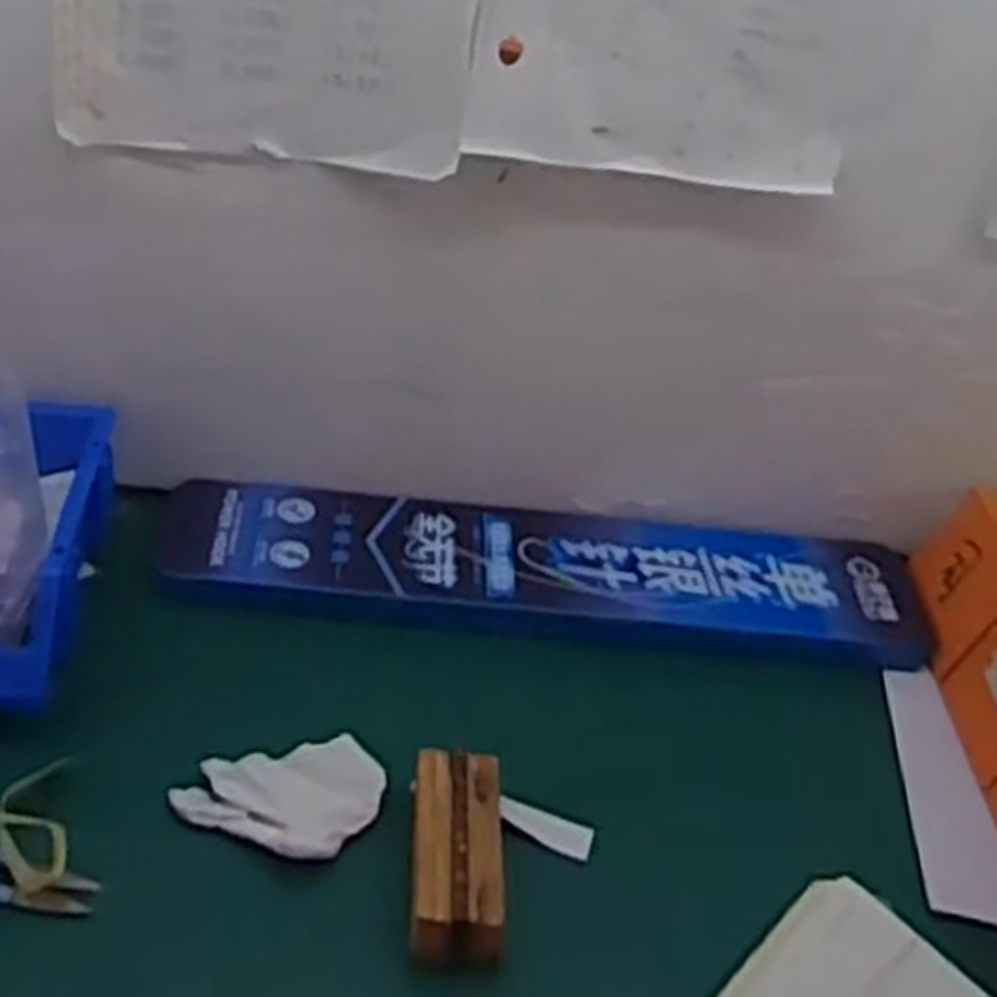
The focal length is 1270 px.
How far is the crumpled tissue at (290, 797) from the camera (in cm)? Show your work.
Edges: (174, 813), (386, 775)
True size ≈ 10.4 cm
Apparent size = √((386 − 174)² + (813 − 775)²) = 215 px
Distance = focal length × true size ÷ apparent size = 1270 × 10.4 ÷ 215 = 61.4 cm
